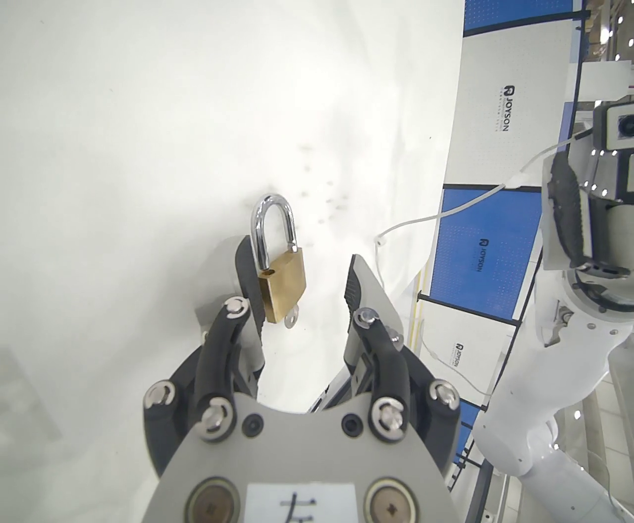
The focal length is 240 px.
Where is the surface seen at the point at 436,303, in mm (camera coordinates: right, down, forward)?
(1667, 542, 3036)

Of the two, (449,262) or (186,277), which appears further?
(449,262)

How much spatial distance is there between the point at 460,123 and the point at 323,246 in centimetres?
307.3

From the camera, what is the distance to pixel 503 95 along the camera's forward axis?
80.95 inches

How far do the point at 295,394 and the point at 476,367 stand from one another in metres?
3.758

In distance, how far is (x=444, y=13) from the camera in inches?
11.94

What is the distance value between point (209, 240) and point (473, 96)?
3.163 metres

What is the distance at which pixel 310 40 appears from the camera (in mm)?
142

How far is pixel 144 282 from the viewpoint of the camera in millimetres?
107

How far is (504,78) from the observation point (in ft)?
6.569

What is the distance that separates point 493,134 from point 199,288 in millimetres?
3096

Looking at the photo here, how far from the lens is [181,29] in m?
0.091

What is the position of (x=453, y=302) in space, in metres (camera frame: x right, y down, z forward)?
(1.821, 0.509, 2.907)

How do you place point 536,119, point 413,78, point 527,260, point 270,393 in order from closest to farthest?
point 270,393
point 413,78
point 536,119
point 527,260

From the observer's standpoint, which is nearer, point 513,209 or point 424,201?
point 424,201

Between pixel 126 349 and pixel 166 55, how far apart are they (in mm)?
130

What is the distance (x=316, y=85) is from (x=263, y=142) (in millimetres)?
62

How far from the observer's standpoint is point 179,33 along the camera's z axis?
9.1 cm

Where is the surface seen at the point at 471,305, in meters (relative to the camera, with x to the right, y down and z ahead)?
(1.976, 0.527, 2.786)

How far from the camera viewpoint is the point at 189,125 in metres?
0.104

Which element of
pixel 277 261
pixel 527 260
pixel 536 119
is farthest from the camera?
pixel 527 260

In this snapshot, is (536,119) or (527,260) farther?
(527,260)

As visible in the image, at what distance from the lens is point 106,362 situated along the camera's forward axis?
0.333ft
